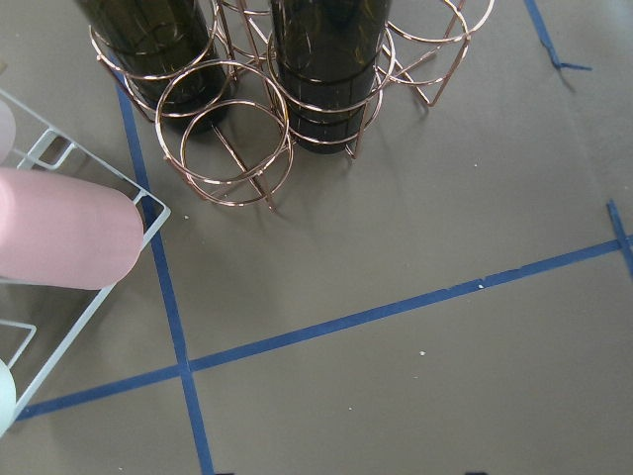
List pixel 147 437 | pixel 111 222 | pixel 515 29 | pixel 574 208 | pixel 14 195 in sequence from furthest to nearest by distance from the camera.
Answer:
pixel 515 29
pixel 574 208
pixel 147 437
pixel 111 222
pixel 14 195

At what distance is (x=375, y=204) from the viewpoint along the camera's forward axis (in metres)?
0.410

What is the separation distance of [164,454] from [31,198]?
23.4cm

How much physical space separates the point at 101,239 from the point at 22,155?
0.154m

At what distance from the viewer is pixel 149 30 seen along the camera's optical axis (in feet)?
0.918

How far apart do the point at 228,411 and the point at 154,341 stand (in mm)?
85

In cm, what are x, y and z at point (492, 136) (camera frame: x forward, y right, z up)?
(42.2, 16.1, 9.5)

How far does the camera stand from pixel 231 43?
430 mm

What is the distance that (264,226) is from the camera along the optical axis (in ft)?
1.328

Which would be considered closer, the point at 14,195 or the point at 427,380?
the point at 14,195

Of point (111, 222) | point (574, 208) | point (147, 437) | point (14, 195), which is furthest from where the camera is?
point (574, 208)

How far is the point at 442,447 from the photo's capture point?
0.376 metres

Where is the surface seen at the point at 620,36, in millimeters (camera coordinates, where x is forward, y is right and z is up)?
(444, 296, 198)

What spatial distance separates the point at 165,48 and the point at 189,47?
0.061 feet

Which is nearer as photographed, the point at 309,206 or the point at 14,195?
the point at 14,195

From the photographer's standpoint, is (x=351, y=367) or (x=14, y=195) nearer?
(x=14, y=195)

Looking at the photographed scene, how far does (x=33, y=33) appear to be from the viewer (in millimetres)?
432

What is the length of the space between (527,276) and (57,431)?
416mm

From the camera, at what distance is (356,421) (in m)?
0.378

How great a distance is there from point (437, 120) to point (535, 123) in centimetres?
9.1

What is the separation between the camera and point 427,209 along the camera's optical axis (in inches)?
16.13

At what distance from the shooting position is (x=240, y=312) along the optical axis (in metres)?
0.392

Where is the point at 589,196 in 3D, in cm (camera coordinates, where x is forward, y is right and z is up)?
(41.5, 24.8, 3.9)
